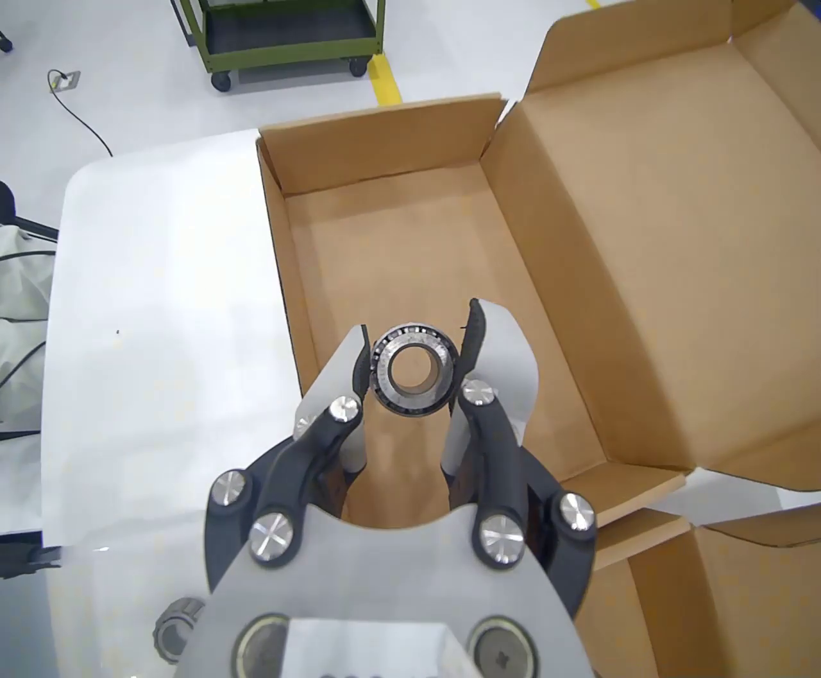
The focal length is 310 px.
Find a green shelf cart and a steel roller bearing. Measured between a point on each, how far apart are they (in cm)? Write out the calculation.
Green shelf cart: pixel (269, 31), depth ~ 104.3 cm
Steel roller bearing: pixel (428, 396), depth ~ 11.9 cm
Offset across the image ~ 120.4 cm
Depth offset = 104.3 - 11.9 = 92.4 cm
Total distance = sqrt(offset across the image**2 + depth offset**2) = sqrt(120.4**2 + 92.4**2) = 151.8 cm
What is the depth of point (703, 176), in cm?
20.4
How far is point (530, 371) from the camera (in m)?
0.091
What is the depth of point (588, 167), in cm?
22.4
